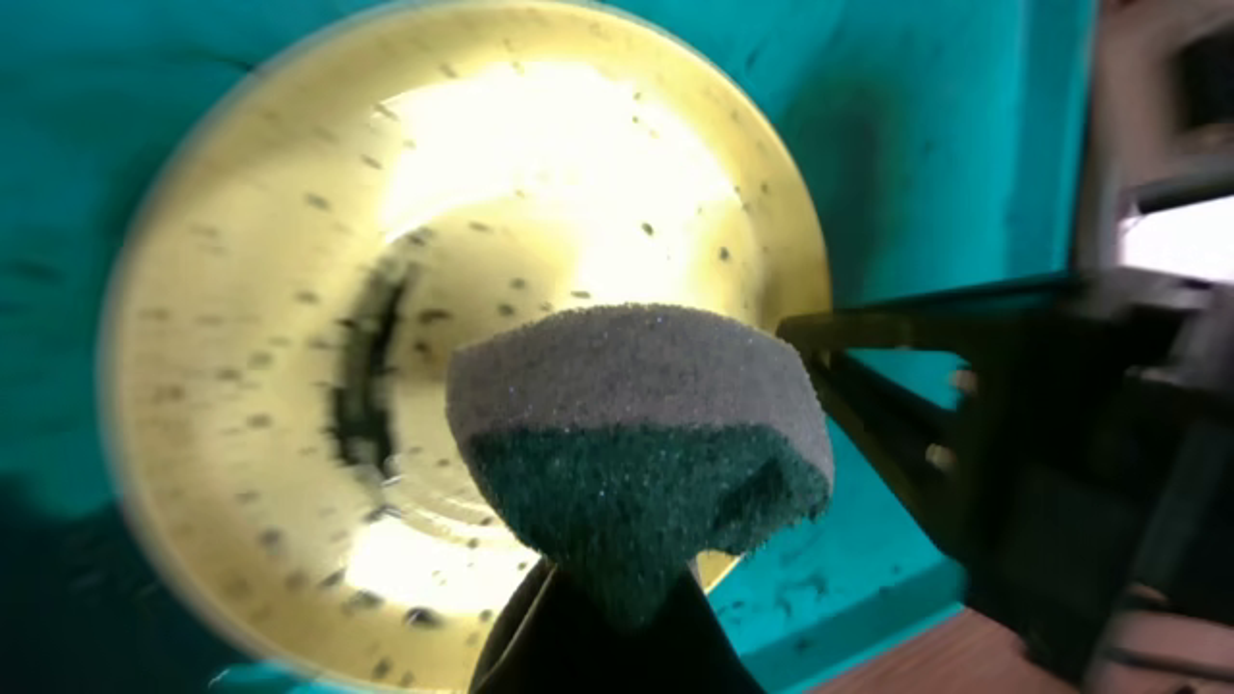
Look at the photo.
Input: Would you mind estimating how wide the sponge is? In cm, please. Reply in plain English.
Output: My estimate is 4.2 cm.
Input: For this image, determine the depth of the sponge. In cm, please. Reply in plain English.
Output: It's about 6.9 cm away.
